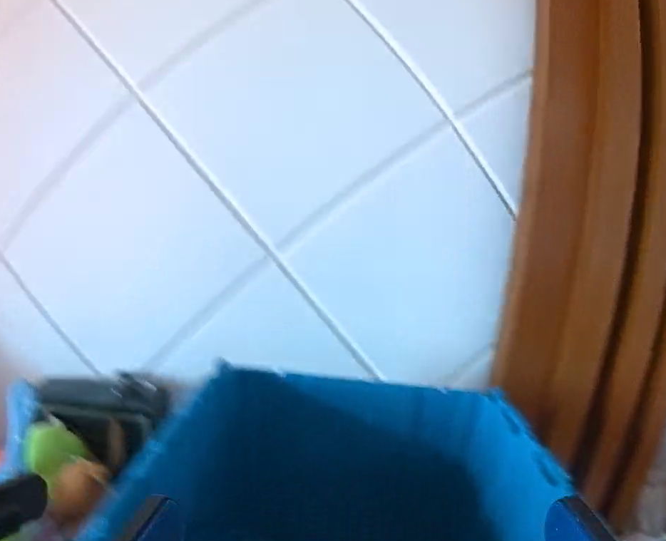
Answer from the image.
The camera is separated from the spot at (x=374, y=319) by 32in.
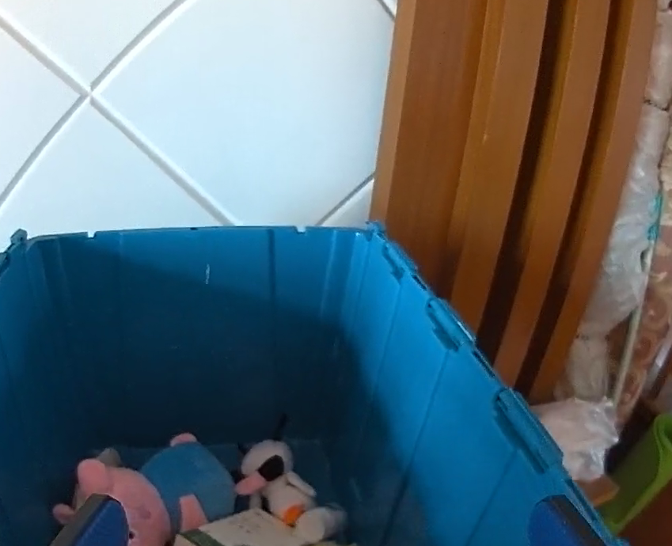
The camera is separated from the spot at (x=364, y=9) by 27in.
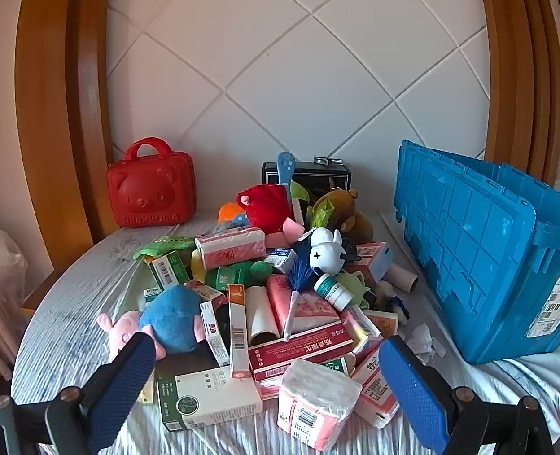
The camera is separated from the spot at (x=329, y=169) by 33in.
